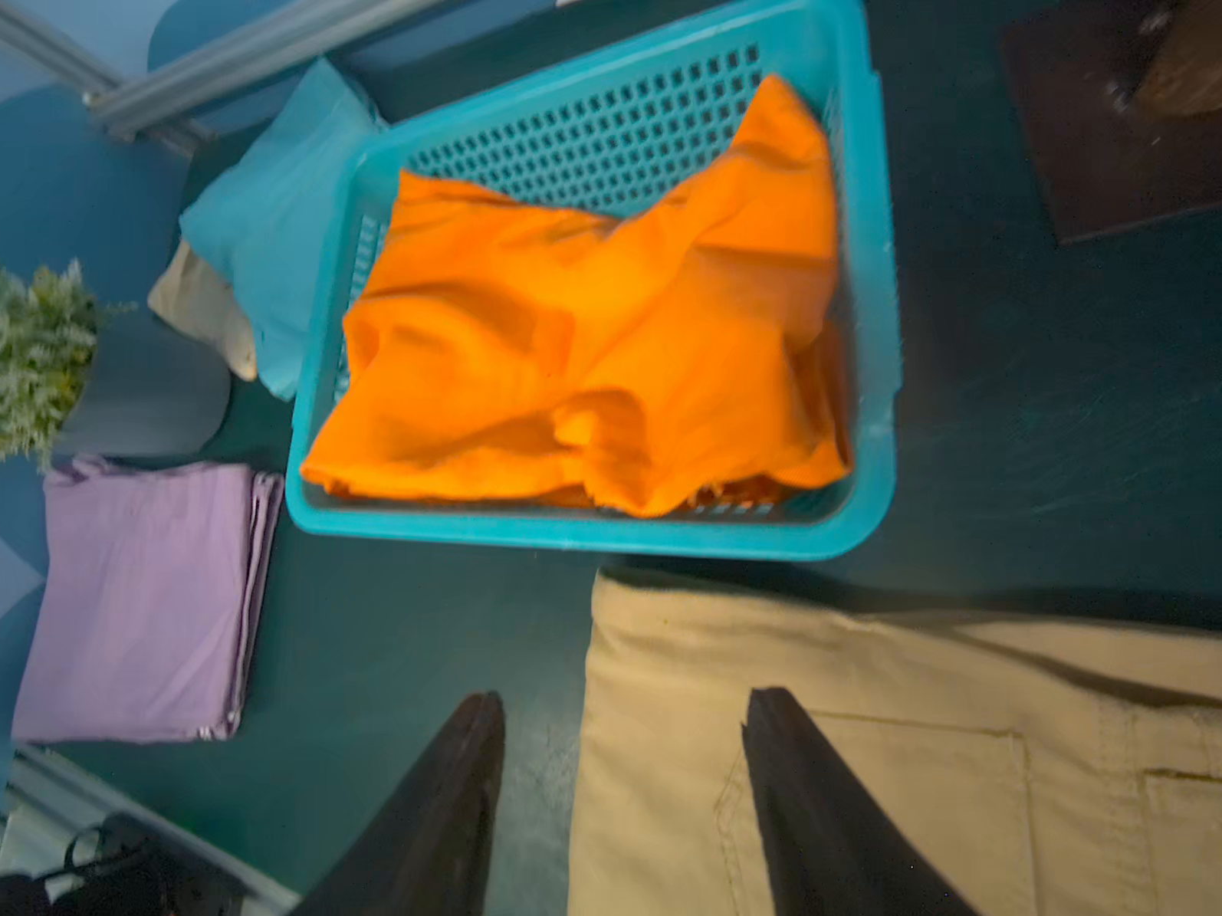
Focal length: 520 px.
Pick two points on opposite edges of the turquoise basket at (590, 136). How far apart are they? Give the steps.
Physical size ≈ 26.5 cm
Edge pixels: (588, 549), (609, 48)
Size in the image = √((609 - 588)² + (549 - 48)²) = 501 px
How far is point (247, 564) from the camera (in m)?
0.467
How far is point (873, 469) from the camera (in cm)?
20.1
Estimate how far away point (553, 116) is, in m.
0.331
